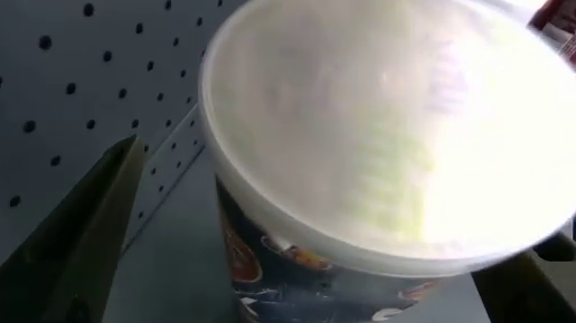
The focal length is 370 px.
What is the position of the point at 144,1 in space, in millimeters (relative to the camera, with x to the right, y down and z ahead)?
(-72, -79, 178)

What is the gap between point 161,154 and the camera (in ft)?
0.798

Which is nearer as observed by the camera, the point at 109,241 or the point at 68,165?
the point at 109,241

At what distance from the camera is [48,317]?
0.063 metres

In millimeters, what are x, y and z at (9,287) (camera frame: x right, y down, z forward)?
(-54, 25, 67)

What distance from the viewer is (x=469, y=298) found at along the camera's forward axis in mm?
244

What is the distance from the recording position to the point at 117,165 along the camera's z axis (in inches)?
3.98

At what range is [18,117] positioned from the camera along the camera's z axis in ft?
0.446

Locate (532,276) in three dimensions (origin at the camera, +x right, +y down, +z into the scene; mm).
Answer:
(52, 25, 83)

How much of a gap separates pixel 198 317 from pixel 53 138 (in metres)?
0.139

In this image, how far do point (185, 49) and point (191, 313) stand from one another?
6.55 inches

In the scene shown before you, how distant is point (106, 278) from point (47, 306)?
2.6 centimetres

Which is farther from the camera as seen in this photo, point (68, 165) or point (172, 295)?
point (172, 295)

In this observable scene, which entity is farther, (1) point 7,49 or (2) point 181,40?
(2) point 181,40

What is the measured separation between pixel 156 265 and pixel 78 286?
0.179 meters

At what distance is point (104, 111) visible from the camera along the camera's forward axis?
0.588 ft

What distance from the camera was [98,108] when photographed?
0.575ft

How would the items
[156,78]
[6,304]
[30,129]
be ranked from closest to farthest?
1. [6,304]
2. [30,129]
3. [156,78]

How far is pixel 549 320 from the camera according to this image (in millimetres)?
79

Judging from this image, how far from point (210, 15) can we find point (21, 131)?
0.466 ft

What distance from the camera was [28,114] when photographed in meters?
0.139

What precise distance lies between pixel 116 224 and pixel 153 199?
16.6 centimetres

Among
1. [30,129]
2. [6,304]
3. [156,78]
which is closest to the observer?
[6,304]
